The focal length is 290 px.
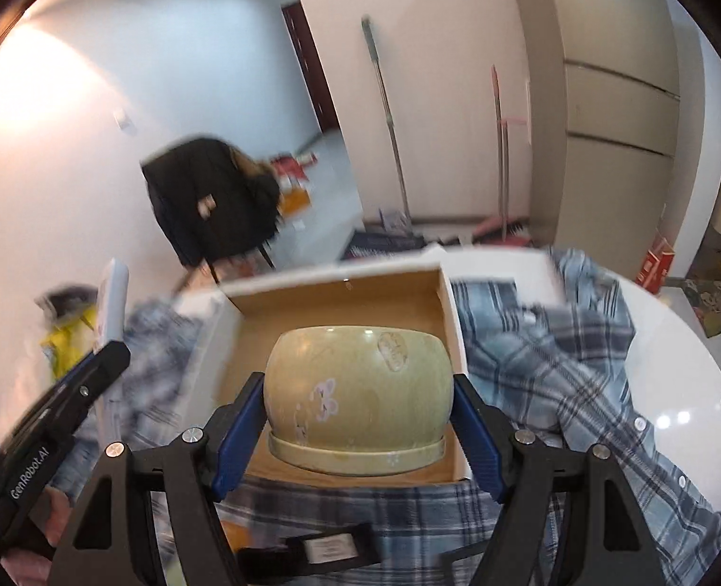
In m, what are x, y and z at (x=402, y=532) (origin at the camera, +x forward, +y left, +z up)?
(0.152, -0.030, -0.168)

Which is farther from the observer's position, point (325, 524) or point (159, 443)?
point (159, 443)

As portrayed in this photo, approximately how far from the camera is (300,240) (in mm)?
1850

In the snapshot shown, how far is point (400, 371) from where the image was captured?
0.081m

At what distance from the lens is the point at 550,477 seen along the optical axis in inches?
1.97

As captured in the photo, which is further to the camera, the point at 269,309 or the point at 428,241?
the point at 428,241

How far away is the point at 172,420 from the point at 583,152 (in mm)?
1195

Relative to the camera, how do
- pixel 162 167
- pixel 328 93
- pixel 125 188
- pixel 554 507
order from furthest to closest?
pixel 328 93
pixel 125 188
pixel 162 167
pixel 554 507

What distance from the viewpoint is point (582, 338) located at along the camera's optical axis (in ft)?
0.649

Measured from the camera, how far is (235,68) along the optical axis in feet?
6.598

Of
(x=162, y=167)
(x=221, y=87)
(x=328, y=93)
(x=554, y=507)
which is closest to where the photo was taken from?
(x=554, y=507)

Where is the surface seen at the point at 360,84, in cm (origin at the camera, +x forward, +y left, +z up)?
(110.3, -0.4, 96.9)

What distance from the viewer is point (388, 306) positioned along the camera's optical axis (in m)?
0.290

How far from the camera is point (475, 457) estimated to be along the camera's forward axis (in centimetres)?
7.6

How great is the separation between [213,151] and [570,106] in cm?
140.0

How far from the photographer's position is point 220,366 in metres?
0.276

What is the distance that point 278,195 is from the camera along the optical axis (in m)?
1.288

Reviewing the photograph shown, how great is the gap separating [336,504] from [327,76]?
1.511 metres

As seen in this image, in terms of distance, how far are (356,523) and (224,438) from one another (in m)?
0.161

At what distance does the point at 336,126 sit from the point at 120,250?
3.389 meters

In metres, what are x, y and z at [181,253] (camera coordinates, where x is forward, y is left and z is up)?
(1.311, 0.931, 0.210)

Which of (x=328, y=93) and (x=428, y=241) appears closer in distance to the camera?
(x=428, y=241)

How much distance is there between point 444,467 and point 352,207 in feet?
6.515
